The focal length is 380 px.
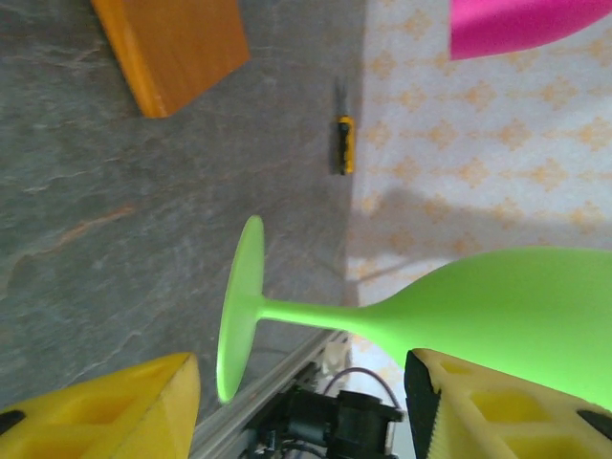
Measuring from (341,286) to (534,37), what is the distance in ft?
1.885

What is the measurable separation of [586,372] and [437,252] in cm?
63.9

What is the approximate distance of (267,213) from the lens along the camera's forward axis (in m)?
0.421

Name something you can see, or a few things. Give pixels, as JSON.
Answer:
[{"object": "glass", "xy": [478, 296]}]

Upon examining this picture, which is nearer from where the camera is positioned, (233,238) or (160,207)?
(160,207)

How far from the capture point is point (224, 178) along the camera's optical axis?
0.337 meters

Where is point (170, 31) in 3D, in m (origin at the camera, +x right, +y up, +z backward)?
(-0.081, 0.124, -0.232)

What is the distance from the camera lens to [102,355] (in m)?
0.233

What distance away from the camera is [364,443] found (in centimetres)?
42.8

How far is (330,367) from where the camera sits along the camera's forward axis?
69.3cm

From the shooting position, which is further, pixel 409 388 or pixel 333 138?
pixel 333 138

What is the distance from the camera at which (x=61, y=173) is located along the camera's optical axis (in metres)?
0.197

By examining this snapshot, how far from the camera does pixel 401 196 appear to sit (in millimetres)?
763

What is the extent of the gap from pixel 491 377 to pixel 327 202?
546mm

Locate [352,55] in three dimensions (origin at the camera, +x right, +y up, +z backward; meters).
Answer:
(0.091, 0.312, -0.669)

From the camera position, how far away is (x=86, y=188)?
8.34 inches

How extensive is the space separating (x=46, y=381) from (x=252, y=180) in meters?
0.242

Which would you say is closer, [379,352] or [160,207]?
[160,207]
